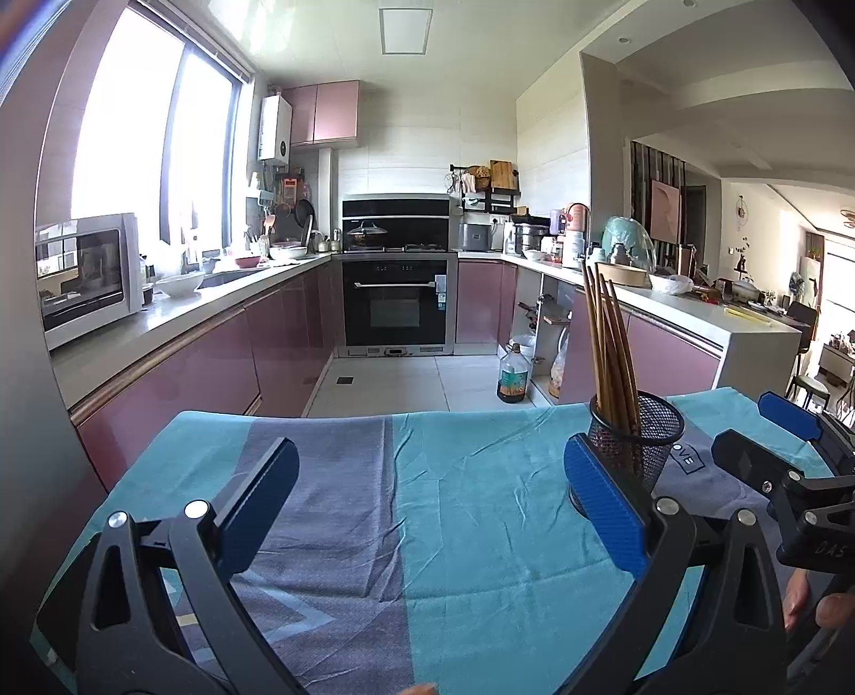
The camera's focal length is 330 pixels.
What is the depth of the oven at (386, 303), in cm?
246.0
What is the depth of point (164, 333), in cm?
49.1
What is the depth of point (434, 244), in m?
2.635
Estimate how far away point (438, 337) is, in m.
2.549
